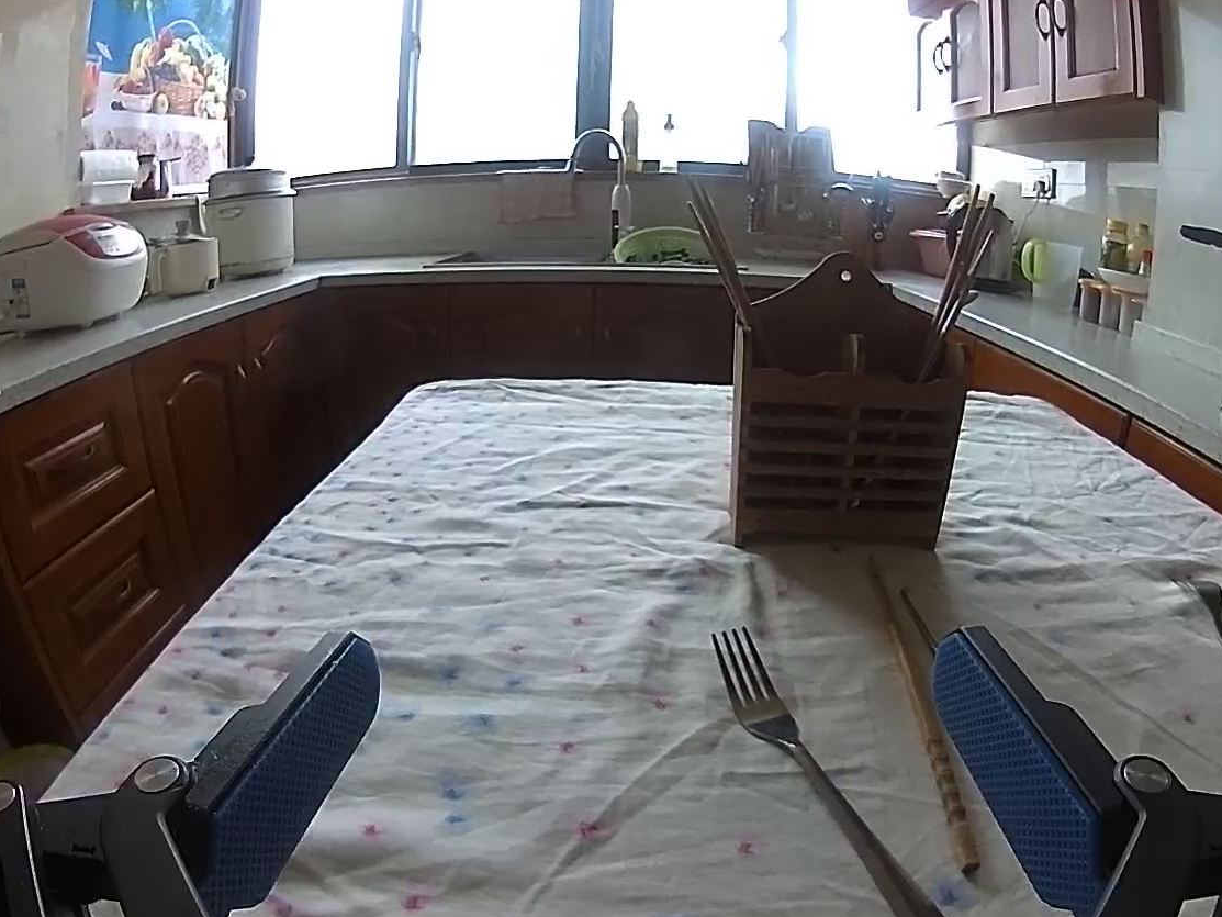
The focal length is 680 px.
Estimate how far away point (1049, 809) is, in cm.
6.4
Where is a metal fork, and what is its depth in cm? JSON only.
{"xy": [758, 705], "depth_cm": 28.5}
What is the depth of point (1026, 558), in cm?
40.8
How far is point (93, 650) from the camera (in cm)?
74.8
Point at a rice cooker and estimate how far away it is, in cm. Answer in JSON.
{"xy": [251, 204], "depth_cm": 149.6}
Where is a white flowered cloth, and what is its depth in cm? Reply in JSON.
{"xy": [562, 904], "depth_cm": 18.4}
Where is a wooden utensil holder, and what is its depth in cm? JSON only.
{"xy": [831, 453], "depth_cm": 40.9}
